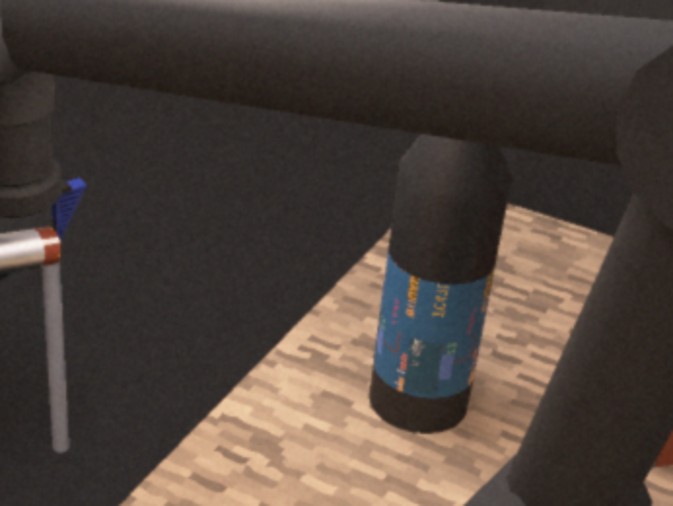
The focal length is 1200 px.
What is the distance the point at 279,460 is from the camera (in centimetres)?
98.1

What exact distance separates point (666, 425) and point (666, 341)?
2.55 inches

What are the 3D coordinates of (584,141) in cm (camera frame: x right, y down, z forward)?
(11.8, -5.3, 57.7)

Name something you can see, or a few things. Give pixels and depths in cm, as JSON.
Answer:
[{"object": "bottle", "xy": [438, 281], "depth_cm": 94.0}, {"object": "battery", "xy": [20, 252], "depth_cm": 96.9}]

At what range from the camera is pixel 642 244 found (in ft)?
1.902

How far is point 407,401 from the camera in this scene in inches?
39.75

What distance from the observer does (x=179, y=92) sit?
2.457ft

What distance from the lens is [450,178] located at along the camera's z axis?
899 mm

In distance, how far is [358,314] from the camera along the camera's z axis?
1.165 m

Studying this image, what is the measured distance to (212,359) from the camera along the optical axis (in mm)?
2325

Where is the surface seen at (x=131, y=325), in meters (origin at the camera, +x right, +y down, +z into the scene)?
(-0.412, 0.147, 2.391)

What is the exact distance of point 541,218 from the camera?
1349mm
